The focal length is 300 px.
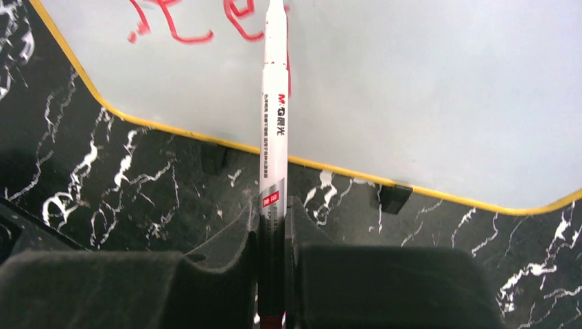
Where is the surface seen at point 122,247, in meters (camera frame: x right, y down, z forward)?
(-0.156, 0.074, 0.273)

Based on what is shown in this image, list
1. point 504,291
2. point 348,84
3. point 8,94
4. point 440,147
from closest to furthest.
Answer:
1. point 348,84
2. point 440,147
3. point 504,291
4. point 8,94

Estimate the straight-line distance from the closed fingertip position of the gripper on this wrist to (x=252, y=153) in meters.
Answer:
0.118

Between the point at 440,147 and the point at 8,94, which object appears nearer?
the point at 440,147

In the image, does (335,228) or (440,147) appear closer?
(440,147)

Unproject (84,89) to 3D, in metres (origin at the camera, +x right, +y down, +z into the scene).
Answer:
(-0.188, -0.071, 0.268)

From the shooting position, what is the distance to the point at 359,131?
0.191 m

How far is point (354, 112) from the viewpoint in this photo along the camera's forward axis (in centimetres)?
17.8

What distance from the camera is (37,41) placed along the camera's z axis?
0.268m

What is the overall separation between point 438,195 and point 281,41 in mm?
181

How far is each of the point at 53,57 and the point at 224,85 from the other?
202 millimetres

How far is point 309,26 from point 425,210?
186 millimetres

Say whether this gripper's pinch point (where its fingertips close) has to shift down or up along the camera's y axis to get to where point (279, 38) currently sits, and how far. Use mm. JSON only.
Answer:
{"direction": "up", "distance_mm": 65}

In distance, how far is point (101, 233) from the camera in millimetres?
273

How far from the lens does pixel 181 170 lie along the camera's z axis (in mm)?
265

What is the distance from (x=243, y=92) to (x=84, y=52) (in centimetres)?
10.5

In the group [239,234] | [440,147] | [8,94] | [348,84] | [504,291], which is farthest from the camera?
[8,94]

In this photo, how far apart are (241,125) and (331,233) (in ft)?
0.399

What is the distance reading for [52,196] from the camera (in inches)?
10.81

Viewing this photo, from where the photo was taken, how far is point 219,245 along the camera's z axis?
0.082 m

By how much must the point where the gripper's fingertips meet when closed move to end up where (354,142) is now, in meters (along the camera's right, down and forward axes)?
(0.050, -0.035, 0.051)

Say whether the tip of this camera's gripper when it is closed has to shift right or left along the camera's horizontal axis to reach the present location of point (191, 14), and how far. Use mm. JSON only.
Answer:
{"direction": "left", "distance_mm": 42}

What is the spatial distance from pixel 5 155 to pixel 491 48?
38.7 centimetres

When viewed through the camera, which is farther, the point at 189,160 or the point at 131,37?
the point at 189,160

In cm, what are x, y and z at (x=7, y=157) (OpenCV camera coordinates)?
(-26.6, -0.9, 27.6)

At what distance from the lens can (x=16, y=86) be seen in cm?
27.2

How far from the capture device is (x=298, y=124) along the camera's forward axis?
0.198 metres
